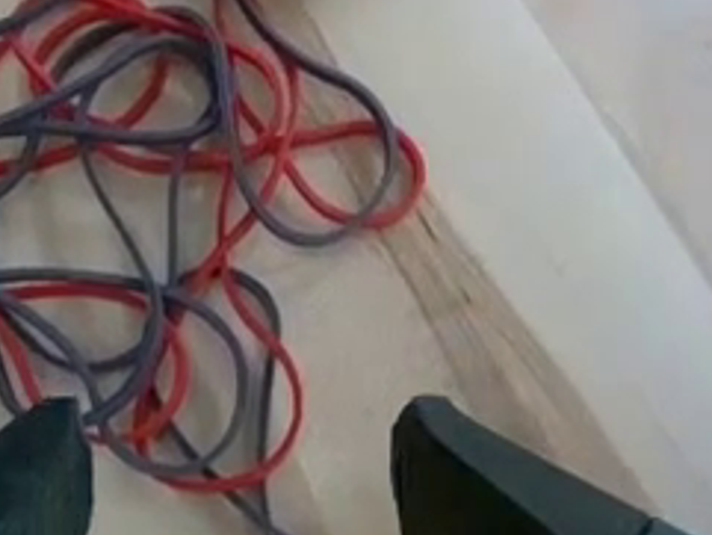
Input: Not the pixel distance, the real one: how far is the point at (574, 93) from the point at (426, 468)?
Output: Roughly 13.7 centimetres.
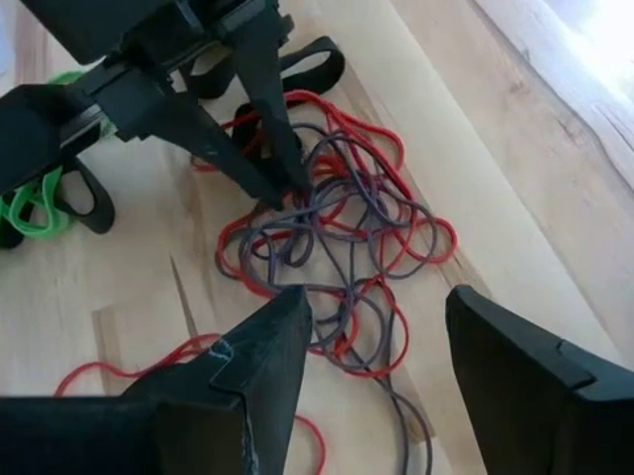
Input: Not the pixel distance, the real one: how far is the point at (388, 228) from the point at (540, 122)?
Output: Roughly 10.6 centimetres.
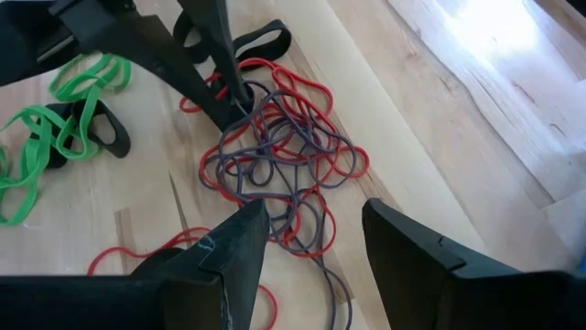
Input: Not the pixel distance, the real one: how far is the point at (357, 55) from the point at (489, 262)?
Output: Roughly 21.3 centimetres.
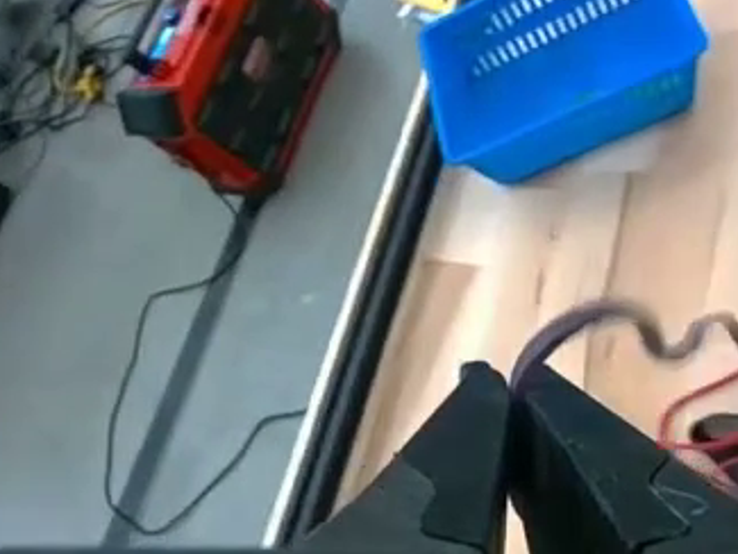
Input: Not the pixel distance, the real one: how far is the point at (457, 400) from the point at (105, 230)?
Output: Roughly 218.6 centimetres.
